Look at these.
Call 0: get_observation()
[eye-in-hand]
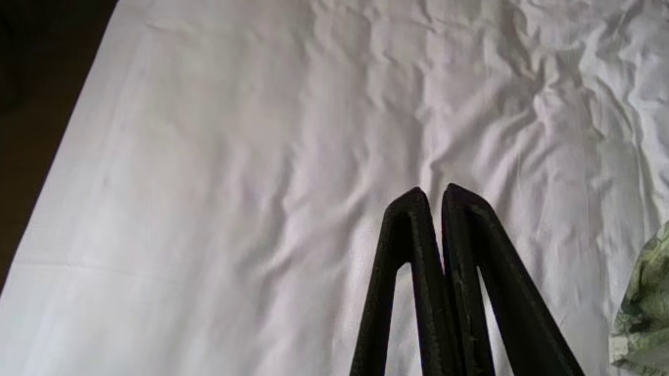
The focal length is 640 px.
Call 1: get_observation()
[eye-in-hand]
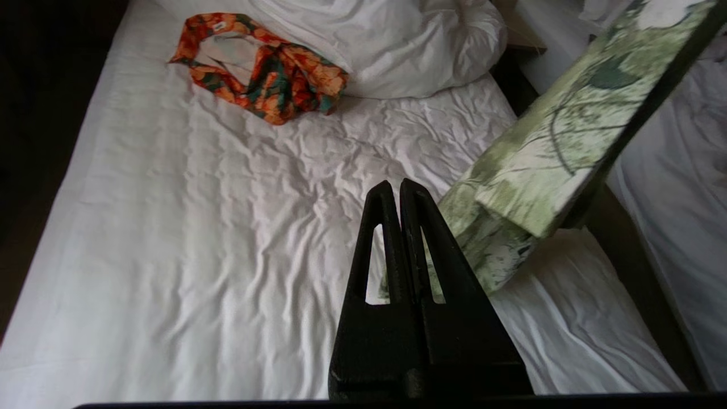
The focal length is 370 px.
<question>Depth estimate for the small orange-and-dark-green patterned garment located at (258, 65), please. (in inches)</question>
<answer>33.8</answer>
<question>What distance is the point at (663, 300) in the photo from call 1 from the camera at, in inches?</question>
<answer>48.2</answer>
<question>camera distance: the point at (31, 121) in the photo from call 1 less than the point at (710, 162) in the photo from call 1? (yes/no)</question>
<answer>No.</answer>
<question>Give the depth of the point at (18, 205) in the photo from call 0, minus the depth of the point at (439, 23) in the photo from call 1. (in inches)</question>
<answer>9.7</answer>
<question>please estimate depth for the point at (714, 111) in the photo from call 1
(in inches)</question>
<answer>51.1</answer>
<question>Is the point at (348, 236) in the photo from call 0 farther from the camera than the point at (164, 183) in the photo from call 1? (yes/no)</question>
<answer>No.</answer>
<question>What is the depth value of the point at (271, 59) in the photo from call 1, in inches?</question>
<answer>34.5</answer>
